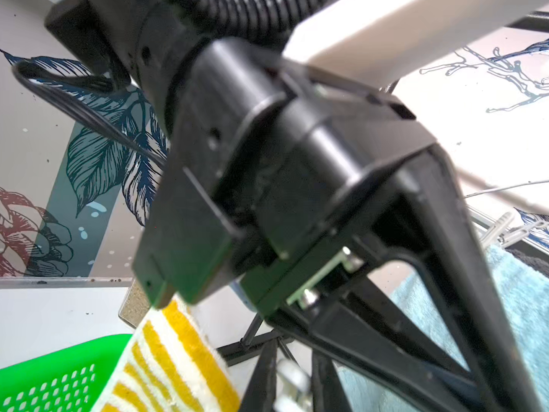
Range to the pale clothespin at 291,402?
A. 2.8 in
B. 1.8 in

A

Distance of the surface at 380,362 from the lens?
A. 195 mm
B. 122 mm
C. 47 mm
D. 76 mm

D

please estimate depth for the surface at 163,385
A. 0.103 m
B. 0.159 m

B

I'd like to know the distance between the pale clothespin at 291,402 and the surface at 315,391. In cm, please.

0.7 cm.

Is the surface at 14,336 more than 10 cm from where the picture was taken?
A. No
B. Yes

B

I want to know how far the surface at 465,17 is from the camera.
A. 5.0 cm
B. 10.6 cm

A

